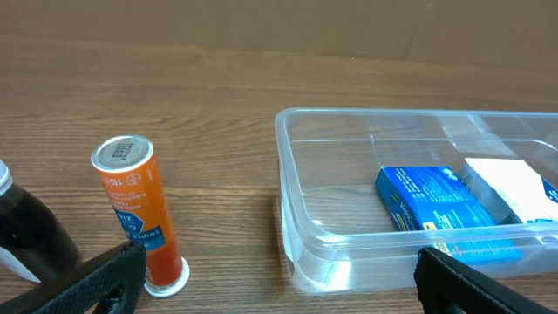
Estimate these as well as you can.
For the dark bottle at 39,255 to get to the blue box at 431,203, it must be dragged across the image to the right.
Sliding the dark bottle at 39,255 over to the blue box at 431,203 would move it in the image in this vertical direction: up.
